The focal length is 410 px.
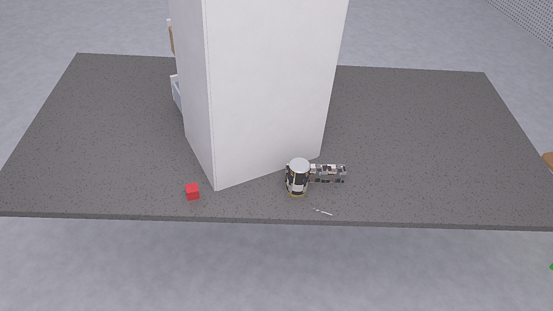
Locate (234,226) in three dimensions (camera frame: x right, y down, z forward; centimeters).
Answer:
(-23.0, 38.7, 221.2)

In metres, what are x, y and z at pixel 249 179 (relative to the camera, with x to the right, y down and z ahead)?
(-0.089, 0.079, 1.326)

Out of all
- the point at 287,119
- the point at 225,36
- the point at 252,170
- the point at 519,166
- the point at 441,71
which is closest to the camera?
the point at 225,36

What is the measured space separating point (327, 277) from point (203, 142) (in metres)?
1.133

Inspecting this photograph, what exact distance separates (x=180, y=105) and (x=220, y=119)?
1.510ft

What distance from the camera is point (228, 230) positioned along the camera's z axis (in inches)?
86.34

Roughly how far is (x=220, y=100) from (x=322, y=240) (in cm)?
134.0

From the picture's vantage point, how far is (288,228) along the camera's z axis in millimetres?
2229

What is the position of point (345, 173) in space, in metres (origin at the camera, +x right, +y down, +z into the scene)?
(0.222, 0.057, 1.311)

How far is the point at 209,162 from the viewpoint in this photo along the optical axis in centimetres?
123.2

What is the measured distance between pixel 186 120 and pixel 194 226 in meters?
0.981

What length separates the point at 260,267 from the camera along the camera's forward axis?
2047mm

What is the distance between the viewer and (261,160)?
4.235ft

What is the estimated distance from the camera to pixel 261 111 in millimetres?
1148

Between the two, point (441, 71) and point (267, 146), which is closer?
point (267, 146)

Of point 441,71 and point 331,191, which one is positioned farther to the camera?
point 441,71

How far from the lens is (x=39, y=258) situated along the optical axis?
2.008 meters

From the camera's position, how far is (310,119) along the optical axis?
1272 millimetres

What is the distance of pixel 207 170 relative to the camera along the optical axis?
129.5 cm

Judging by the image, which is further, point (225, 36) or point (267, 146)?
point (267, 146)

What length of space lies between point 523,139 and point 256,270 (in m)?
1.311

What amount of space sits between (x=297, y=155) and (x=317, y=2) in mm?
528

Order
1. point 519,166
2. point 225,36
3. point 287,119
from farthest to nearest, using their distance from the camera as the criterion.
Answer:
1. point 519,166
2. point 287,119
3. point 225,36
